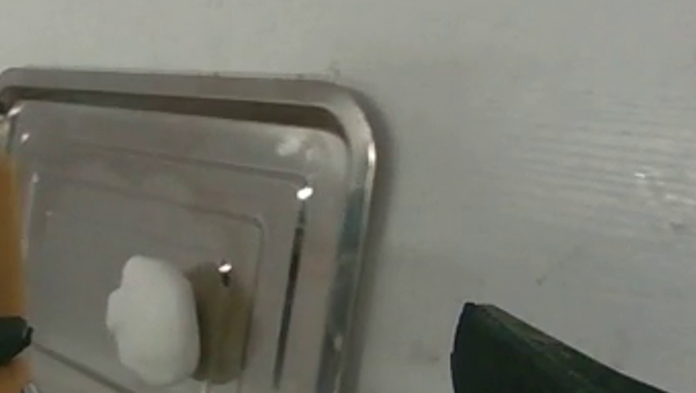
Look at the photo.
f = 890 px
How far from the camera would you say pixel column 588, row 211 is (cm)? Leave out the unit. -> 31.4
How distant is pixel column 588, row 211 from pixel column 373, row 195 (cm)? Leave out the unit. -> 9.2
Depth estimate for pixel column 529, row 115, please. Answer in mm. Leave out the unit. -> 332
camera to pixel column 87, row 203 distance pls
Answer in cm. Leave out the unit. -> 51.2
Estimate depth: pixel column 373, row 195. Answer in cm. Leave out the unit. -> 37.4
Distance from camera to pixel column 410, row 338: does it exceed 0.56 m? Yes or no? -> no
